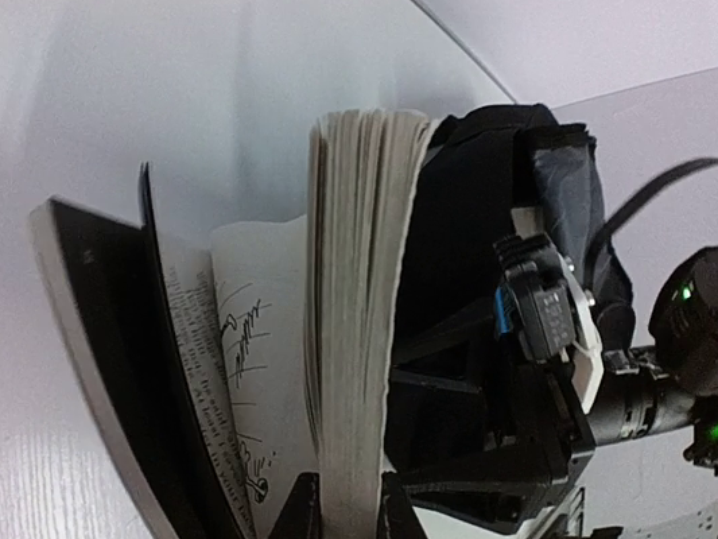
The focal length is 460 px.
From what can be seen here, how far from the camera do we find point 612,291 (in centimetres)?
45.0

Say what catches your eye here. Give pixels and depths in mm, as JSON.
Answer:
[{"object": "cover", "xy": [108, 344], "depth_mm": 187}]

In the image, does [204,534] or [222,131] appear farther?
[222,131]

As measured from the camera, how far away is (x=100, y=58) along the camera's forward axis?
19.7cm

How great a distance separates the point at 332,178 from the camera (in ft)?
0.281

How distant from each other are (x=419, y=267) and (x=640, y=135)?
693 millimetres

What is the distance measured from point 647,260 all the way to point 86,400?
0.844m

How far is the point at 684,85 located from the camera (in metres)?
0.683

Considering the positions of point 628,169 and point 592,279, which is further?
point 628,169

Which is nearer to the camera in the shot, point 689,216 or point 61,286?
point 61,286

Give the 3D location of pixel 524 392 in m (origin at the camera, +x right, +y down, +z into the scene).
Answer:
(0.084, 0.063, 0.218)

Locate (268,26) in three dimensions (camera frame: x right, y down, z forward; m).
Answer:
(-0.066, -0.177, 0.299)

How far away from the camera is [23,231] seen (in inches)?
6.46

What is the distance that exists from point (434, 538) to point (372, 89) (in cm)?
42.0

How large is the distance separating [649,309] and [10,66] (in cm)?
89.2

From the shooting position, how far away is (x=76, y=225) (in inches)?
7.25

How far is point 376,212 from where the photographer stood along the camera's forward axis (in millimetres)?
84

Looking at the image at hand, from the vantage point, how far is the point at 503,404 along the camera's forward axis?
24.2 cm
